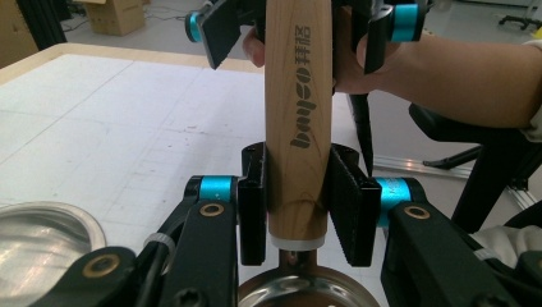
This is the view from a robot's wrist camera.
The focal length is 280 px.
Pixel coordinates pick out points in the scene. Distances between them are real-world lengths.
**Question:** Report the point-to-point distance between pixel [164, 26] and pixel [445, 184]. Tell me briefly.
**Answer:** Looks like 2.87m.

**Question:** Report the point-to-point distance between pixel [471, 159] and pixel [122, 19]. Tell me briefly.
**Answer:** Looks like 2.86m.

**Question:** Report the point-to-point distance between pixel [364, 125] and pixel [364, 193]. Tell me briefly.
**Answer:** Looks like 0.33m.

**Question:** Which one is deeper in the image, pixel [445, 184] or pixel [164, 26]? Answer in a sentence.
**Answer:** My answer is pixel [164, 26].

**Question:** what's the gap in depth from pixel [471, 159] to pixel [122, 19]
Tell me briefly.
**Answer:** About 0.94m further away.

